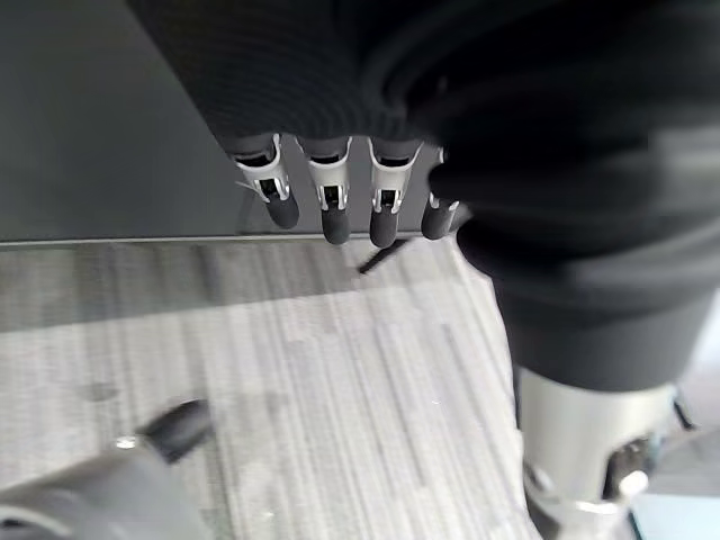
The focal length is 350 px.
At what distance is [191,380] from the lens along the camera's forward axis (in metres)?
0.612

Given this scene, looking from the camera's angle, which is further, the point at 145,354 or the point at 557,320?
the point at 145,354

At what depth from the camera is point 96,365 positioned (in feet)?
1.835

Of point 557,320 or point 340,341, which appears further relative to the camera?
point 340,341

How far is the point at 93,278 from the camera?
1.966ft

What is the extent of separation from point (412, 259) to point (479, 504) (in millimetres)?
621

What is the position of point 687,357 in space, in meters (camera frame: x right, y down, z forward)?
(0.059, 0.012, 0.066)

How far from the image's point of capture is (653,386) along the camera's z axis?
2.52 inches

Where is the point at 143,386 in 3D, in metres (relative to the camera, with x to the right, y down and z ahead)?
(-0.366, 0.155, 0.578)

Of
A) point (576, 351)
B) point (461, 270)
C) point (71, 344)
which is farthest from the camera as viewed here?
point (461, 270)

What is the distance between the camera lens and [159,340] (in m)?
0.610

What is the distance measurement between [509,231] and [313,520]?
0.704 metres

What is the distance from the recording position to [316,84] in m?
0.068

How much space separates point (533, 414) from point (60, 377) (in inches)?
27.04

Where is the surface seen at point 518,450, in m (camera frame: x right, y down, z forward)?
(0.399, 0.423, 0.941)

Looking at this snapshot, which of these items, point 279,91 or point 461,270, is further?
point 461,270

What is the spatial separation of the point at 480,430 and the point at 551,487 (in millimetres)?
905

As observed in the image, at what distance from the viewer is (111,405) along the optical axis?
552 mm

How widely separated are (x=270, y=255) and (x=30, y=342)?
1.351ft

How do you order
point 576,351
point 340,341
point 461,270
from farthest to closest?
point 461,270 → point 340,341 → point 576,351

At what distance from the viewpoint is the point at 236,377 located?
0.647m

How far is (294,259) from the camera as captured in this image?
0.800 metres

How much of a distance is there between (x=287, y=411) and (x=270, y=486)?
4.91 inches
